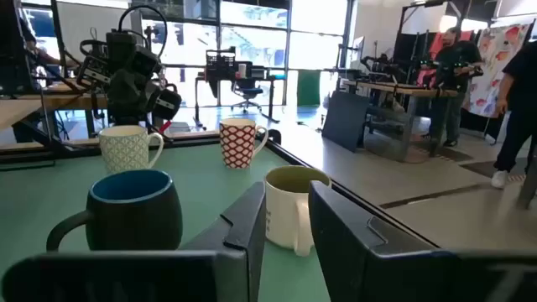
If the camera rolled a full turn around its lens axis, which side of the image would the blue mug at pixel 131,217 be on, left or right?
left
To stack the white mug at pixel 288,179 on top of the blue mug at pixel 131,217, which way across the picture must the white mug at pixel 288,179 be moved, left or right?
left
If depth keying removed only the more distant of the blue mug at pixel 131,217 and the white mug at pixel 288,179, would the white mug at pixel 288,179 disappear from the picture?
yes
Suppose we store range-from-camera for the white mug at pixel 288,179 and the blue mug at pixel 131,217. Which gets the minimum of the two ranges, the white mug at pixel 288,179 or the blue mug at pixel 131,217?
the blue mug
